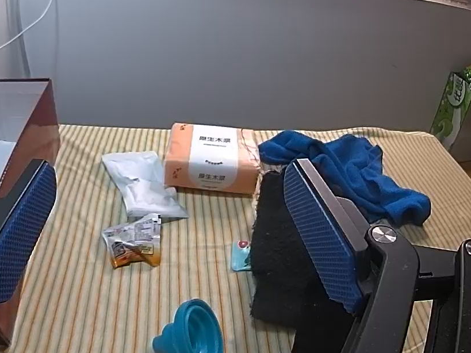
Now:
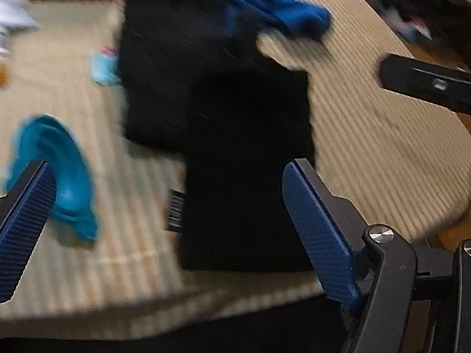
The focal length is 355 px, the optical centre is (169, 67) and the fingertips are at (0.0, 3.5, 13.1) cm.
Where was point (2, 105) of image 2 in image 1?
[155, 281]
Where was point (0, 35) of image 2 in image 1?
[155, 223]
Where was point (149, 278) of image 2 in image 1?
out of view
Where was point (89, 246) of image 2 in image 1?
out of view
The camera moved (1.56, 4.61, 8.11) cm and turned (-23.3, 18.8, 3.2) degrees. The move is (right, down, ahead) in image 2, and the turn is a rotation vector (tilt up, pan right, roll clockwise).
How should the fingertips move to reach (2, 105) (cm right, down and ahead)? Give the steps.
Match in image 1: (155, 281)
Lens distortion: too large to triangulate
Depth ~ 23.9 cm
Right of the camera ~ -12.3 cm
Down from the camera ~ 2.8 cm
From the fingertips = (right, down, depth) - fingertips = (-12.3, 2.8, 23.9) - (0.0, 3.5, 13.1) = (-12.3, -0.7, 10.8) cm
Between the fingers? no
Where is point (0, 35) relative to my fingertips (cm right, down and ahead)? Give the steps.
Match in image 1: (155, 223)
Lens distortion: too large to triangulate
Depth ~ 26.1 cm
Right of the camera ~ -13.6 cm
Down from the camera ~ -2.6 cm
From the fingertips = (right, down, depth) - fingertips = (-13.6, -2.6, 26.1) - (0.0, 3.5, 13.1) = (-13.6, -6.1, 13.0) cm
Between the fingers? no
